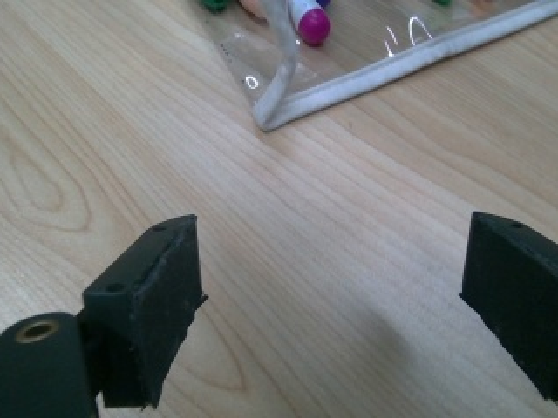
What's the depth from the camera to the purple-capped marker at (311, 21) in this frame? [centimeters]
17
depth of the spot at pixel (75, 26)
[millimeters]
184
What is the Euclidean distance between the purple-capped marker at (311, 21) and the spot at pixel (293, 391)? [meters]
0.15
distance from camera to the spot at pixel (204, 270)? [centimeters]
13
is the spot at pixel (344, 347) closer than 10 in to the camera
yes
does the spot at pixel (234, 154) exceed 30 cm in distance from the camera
no
